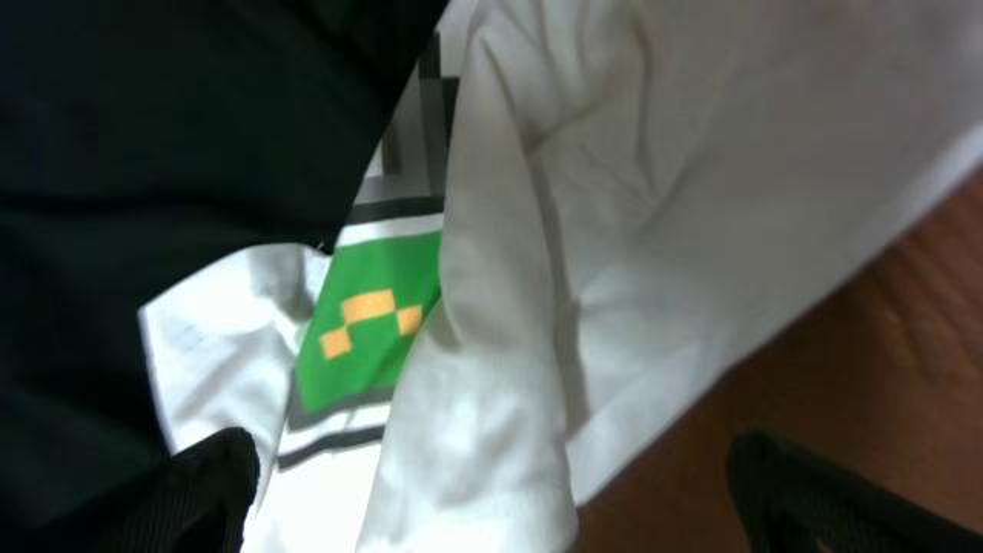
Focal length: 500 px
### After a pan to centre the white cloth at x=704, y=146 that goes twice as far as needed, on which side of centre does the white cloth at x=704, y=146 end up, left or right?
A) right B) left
B)

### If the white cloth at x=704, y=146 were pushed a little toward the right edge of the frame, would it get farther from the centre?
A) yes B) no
A)

